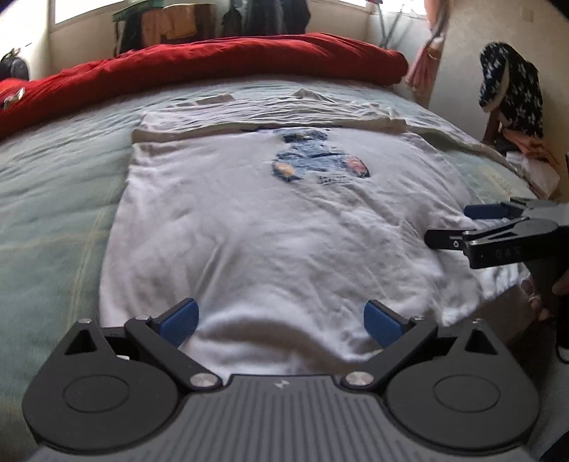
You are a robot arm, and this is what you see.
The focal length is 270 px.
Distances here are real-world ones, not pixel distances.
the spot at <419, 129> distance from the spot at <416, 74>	183.0 centimeters
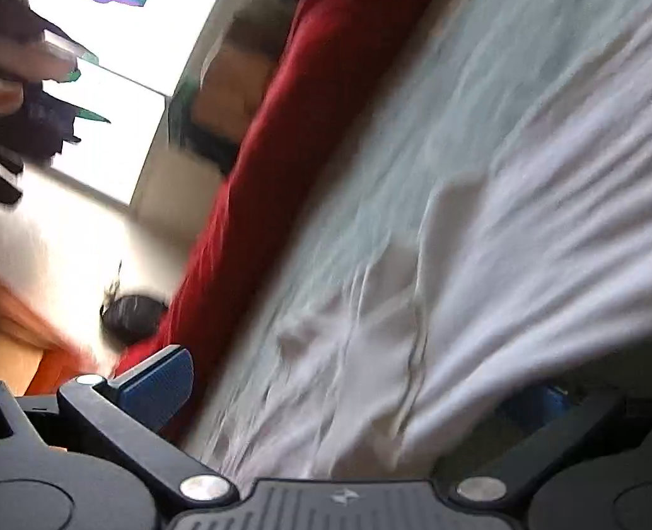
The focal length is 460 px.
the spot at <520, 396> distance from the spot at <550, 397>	2.1 centimeters
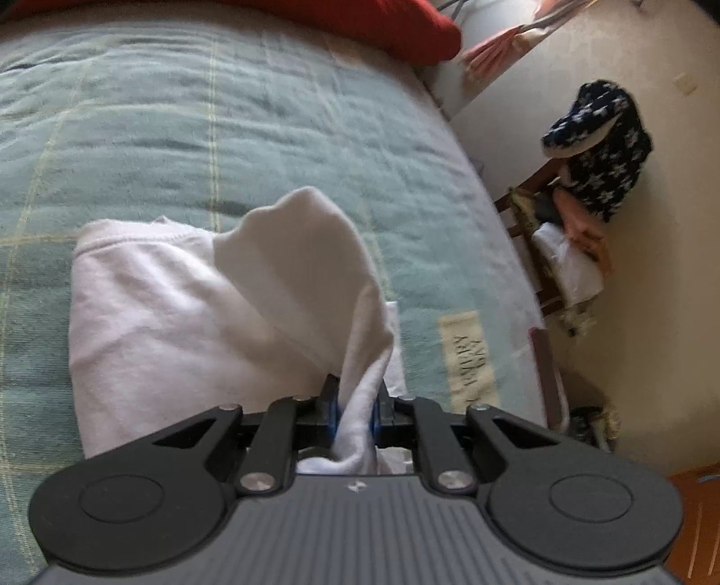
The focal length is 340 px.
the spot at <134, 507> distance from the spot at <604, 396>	157.8 centimeters
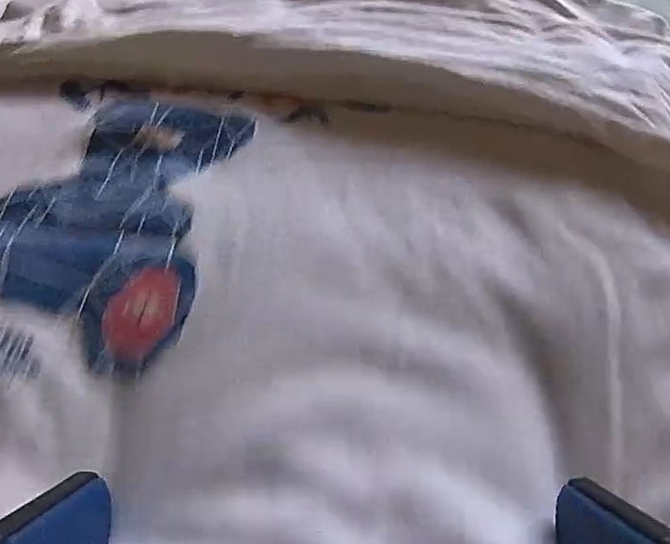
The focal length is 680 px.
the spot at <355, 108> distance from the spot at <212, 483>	15.3 centimeters
